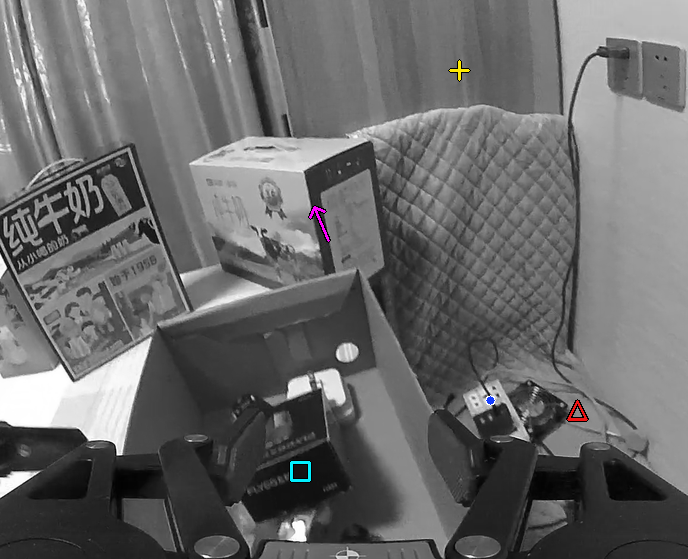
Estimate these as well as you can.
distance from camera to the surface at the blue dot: 28.7 inches
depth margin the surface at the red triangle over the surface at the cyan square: 18.1 inches
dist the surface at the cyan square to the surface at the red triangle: 26.5 inches
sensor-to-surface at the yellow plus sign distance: 26.7 inches
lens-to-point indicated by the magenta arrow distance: 20.3 inches
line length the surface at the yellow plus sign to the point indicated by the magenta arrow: 15.3 inches
